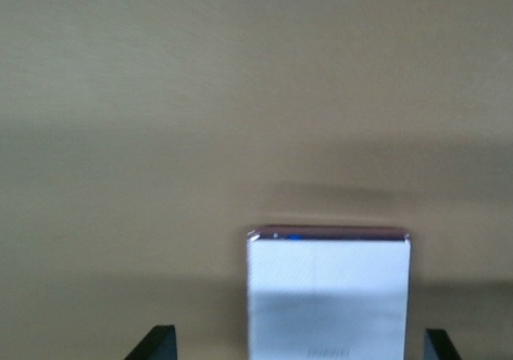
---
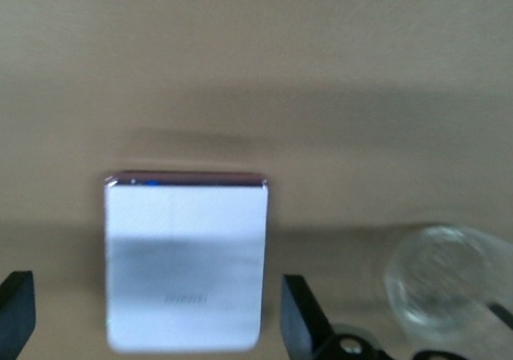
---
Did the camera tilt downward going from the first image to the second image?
yes
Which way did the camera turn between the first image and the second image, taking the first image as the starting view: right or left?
right
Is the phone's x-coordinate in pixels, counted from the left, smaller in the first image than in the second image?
no
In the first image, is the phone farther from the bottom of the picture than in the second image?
no
